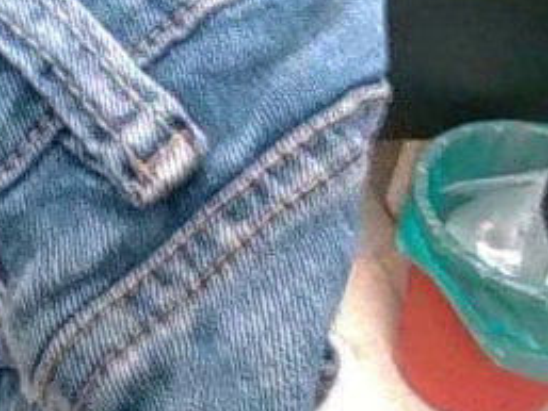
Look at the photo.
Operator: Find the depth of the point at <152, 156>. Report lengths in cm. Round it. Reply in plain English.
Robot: 14 centimeters from the camera.
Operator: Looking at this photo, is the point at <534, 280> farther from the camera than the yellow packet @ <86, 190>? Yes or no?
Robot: I'd need a view that shows the yellow packet, and this one doesn't.
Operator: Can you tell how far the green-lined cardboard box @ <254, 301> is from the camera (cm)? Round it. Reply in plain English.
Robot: There isn't a green-lined cardboard box in this view.
